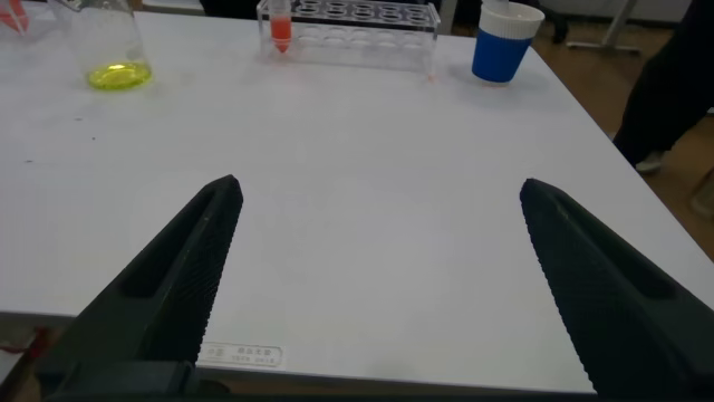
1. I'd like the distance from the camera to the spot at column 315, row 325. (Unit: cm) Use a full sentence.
Relative to the camera, the spot at column 315, row 325 sits at a depth of 23.4 centimeters.
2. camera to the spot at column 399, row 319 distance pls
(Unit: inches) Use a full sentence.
Looking through the camera, the spot at column 399, row 319 is about 9.5 inches away.
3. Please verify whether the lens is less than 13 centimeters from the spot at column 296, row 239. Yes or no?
No.
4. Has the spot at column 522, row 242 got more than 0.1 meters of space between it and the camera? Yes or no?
Yes.
